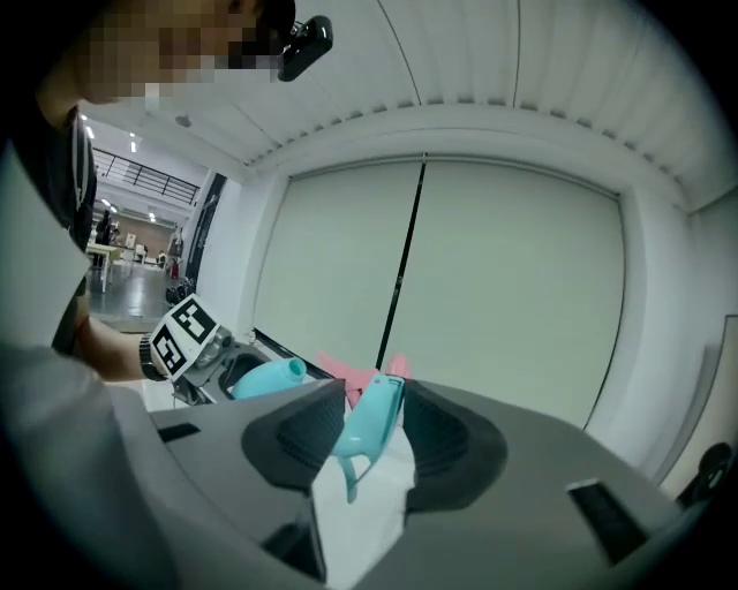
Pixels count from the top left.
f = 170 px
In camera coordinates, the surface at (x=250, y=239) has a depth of 193 cm.
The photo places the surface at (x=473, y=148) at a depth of 101 cm.
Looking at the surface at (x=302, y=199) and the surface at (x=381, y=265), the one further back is the surface at (x=302, y=199).
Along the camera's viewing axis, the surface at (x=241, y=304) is 194 cm out.
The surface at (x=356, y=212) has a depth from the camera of 150 cm.
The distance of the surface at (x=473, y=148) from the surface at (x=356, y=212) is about 114 cm.
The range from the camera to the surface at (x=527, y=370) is 88 cm.
